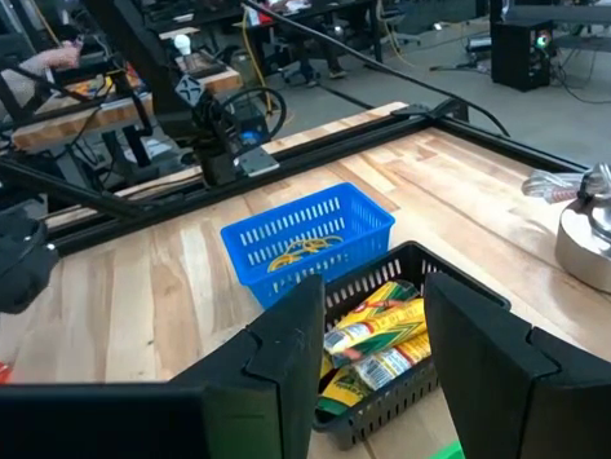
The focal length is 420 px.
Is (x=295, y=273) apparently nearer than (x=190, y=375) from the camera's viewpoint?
No

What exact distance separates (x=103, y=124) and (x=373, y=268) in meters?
1.420

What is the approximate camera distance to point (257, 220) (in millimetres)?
460

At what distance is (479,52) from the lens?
12.062 feet

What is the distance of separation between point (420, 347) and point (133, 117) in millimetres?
1469

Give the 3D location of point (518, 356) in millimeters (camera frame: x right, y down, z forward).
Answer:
(32, 19, 61)

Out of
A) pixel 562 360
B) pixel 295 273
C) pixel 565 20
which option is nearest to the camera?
pixel 562 360

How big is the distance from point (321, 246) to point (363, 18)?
4.556 metres

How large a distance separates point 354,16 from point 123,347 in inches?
181.44

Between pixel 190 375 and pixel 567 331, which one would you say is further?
pixel 567 331

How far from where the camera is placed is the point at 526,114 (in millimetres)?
2689

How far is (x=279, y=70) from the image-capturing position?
3.917 meters

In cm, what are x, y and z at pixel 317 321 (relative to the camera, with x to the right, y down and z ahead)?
(0.3, 2.0, 9.1)

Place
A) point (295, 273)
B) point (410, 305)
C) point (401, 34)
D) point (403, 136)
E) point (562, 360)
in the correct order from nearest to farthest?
point (562, 360) → point (410, 305) → point (295, 273) → point (403, 136) → point (401, 34)

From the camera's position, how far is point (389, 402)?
0.877 feet

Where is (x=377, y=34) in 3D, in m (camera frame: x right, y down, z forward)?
(0.773, -2.073, 4.408)

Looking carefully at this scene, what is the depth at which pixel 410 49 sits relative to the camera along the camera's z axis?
4721 millimetres

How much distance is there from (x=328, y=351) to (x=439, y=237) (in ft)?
0.715

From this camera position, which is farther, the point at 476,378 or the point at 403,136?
the point at 403,136

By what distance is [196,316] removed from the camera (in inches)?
17.11

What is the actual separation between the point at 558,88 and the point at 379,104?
4.366ft

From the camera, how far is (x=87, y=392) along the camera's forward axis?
0.039 m

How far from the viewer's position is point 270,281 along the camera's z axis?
367mm
